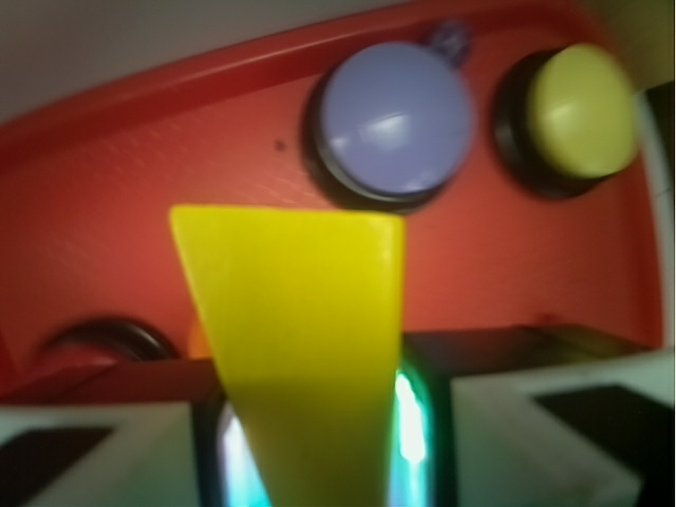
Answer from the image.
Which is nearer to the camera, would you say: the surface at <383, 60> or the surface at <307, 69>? surface at <383, 60>
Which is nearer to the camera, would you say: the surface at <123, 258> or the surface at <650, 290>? surface at <123, 258>
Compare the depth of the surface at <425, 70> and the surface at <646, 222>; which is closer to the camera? surface at <425, 70>
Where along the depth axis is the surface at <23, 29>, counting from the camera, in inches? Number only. 5.6
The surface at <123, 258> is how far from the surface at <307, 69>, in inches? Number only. 5.4
